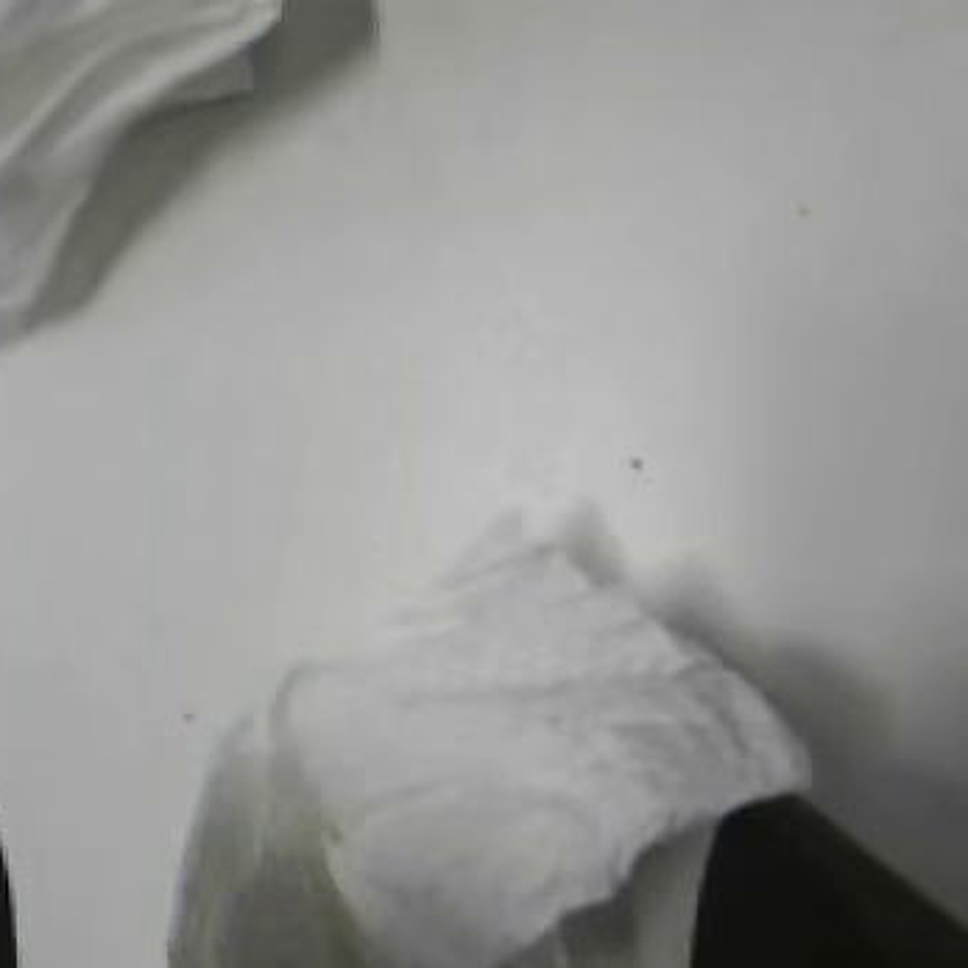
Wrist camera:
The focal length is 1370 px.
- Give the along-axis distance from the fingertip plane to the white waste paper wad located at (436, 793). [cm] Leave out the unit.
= 2.9
